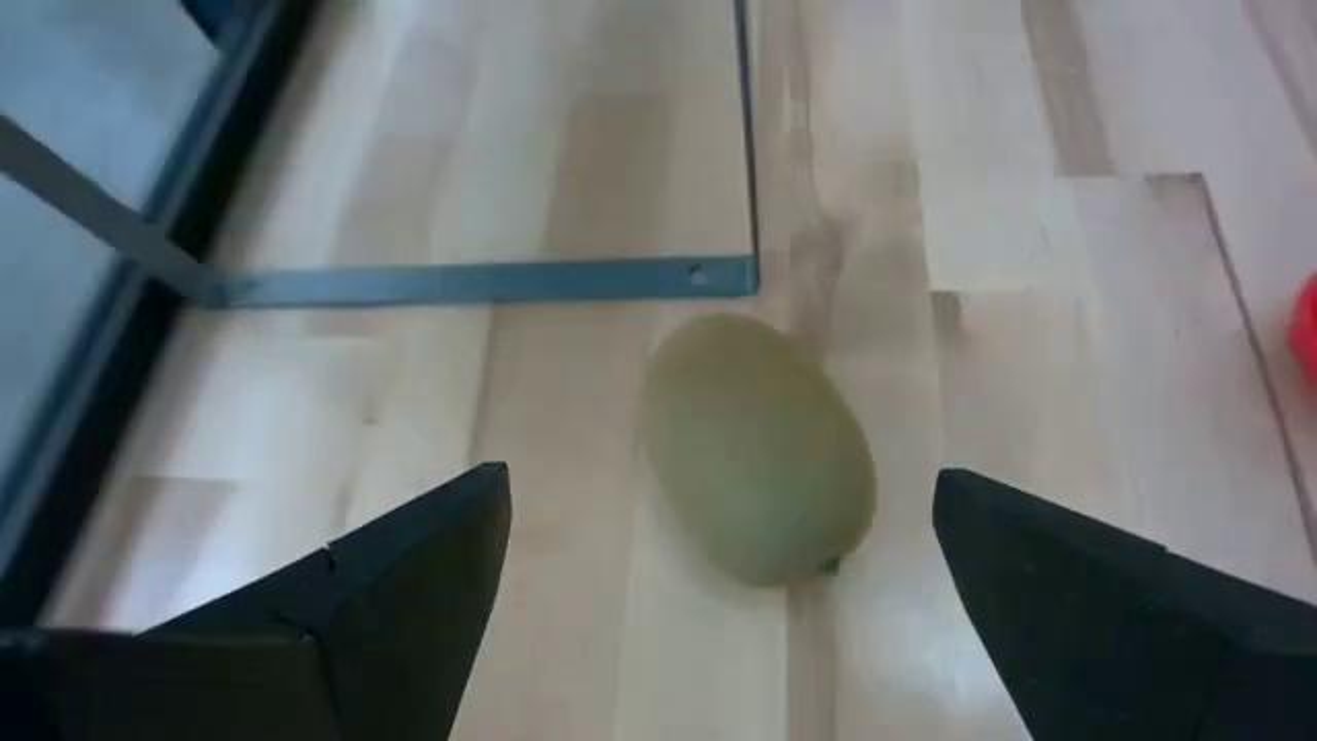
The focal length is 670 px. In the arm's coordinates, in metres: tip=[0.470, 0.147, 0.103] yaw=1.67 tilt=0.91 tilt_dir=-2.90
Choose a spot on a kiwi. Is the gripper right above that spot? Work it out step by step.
Kiwi: at (756, 449)
Where the gripper would land: (754, 586)
Offset right in the image: about 0.004 m
Offset up in the image: about 0.026 m
Image right, in the arm's axes = (cos(yaw), sin(yaw)) = (cos(1.67), sin(1.67)) = (-0.099, 0.995)
Image up, in the arm's axes = (-sin(yaw), cos(yaw)) = (-0.995, -0.099)
Move = offset right * image right + offset up * image up = 0.004 * (-0.099, 0.995) + 0.026 * (-0.995, -0.099) = (-0.026, 0.001) m
Target = tip + move = (0.470, 0.147) + (-0.026, 0.001) = (0.444, 0.148) m
Distance to move = sqrt((-0.026)^2 + 0.001^2) = 0.026 m
Lined up (within 0.02 m)? 0.026 >= 0.02, so no
